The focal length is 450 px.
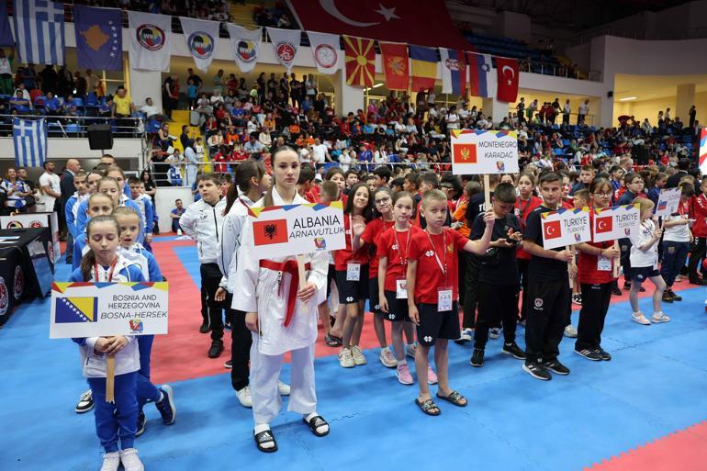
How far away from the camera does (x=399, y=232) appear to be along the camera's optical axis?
3.79m

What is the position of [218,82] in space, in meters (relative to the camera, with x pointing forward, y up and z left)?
(17.89, 6.07, 5.36)

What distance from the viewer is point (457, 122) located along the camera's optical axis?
834 inches

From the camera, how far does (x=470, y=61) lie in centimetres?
2098

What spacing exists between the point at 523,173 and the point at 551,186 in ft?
4.23

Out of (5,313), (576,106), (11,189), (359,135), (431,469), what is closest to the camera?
(431,469)

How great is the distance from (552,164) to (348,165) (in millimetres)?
7792

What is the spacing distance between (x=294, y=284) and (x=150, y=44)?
15852mm

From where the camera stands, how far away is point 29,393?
3861 mm

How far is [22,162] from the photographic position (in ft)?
37.8

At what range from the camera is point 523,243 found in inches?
161

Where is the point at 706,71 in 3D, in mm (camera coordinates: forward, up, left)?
(25375, 9230, -19826)

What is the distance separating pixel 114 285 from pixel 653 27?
35.0 metres

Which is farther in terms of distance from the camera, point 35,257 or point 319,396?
point 35,257

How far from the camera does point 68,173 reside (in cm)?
951

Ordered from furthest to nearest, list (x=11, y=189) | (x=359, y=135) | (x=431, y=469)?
(x=359, y=135), (x=11, y=189), (x=431, y=469)

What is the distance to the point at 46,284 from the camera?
6.75m

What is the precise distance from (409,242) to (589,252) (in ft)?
6.19

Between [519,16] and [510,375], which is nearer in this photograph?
[510,375]

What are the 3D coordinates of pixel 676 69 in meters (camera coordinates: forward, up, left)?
(25.73, 9.47, -18.38)

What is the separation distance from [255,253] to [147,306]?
700 mm

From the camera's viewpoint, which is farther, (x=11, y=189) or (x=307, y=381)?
(x=11, y=189)

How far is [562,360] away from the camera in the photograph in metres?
4.47
